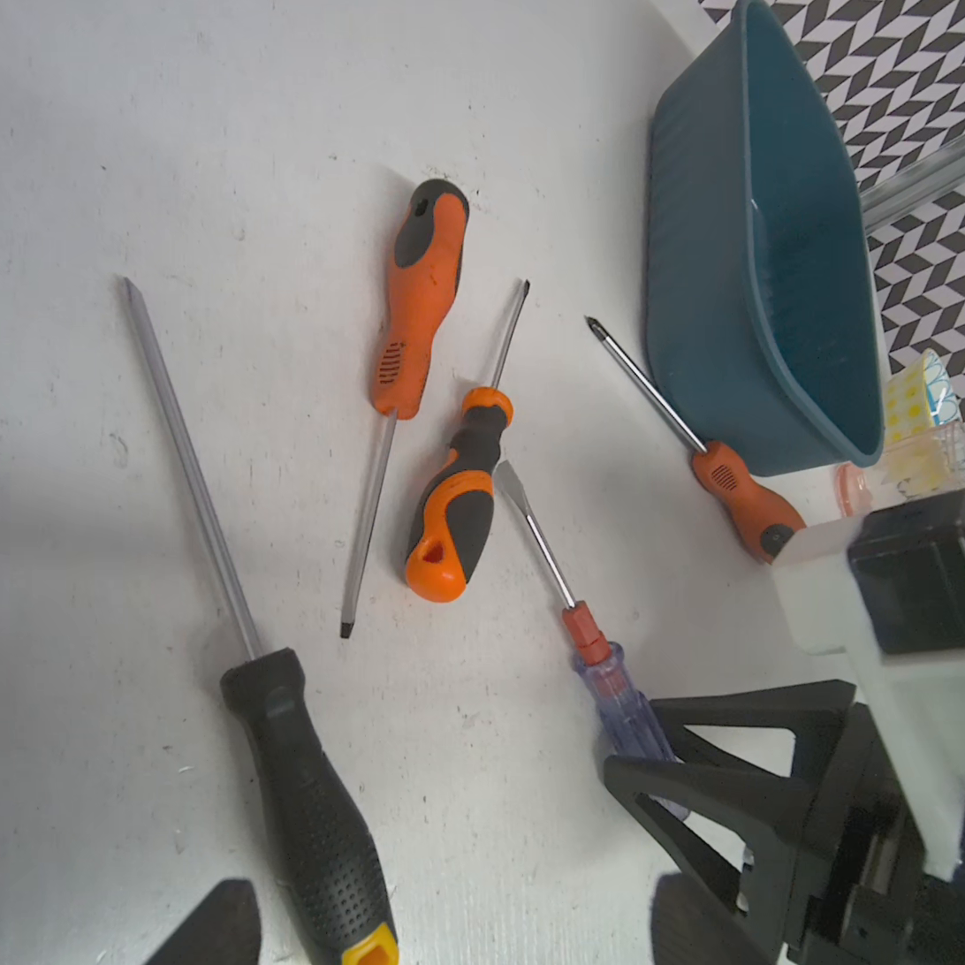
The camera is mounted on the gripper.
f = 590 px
Vertically, in the gripper's view, how far is the long orange screwdriver located at (x=414, y=307) from the jaws' center line? -> 0.063 meters up.
Vertically, in the gripper's view, how far is the stubby orange-and-black screwdriver located at (x=456, y=500) from the jaws' center line? -> 0.011 meters up.
0.4 meters forward along the gripper axis — would that still leave it short of the long orange screwdriver located at (x=414, y=307)? (Y/N) -> N.
Sideways distance, fingertips to the stubby orange-and-black screwdriver located at (x=456, y=500)? -> 0.014 meters to the right.
Find the left/right offset of the black-handled screwdriver located at (x=309, y=812) relative to the tips of the gripper. -> 0.027 meters to the left.
Does the TCP fall short of the stubby orange-and-black screwdriver located at (x=456, y=500) after 0.085 meters along its heading? (Y/N) -> Y.
